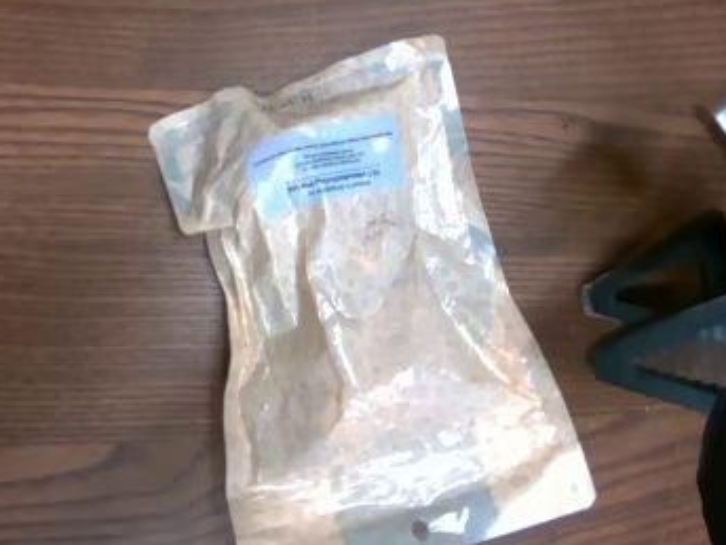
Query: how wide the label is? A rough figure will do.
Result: 32 mm
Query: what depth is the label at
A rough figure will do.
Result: 306 mm
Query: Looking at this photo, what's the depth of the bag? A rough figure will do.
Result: 297 mm
